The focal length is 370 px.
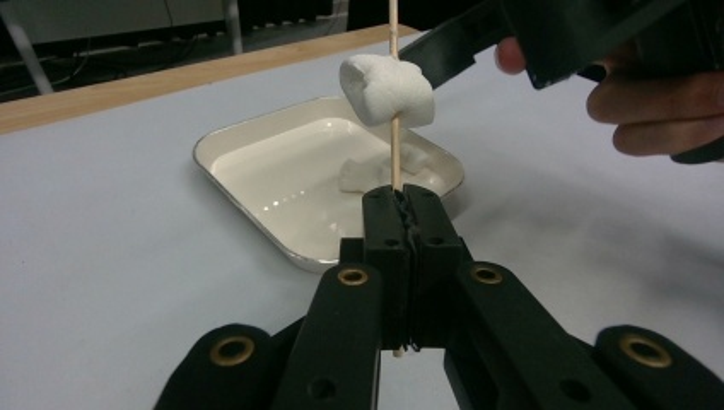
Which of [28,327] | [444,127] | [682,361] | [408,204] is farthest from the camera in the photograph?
[444,127]

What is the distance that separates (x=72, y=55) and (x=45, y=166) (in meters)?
1.840

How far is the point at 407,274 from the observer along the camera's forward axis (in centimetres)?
7.9

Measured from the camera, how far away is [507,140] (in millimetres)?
340

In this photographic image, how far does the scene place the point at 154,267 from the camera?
20.1 centimetres

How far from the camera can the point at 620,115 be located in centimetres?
17.1

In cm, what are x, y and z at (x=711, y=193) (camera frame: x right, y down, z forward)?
(29.4, -1.0, 31.1)

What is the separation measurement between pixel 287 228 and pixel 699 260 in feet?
0.904

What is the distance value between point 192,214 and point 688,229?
35.1 centimetres

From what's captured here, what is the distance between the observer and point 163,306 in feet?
0.603

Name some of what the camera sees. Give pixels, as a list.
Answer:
- thin wooden skewer (393,158)

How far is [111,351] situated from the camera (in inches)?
6.52

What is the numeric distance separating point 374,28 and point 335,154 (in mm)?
386

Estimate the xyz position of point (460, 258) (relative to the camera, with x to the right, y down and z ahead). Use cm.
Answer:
(2.1, 1.1, 7.8)

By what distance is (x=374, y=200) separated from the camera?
0.099m

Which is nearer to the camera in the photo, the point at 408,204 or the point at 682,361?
the point at 682,361

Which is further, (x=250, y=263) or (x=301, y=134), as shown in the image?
(x=301, y=134)

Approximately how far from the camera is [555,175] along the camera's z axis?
307 mm
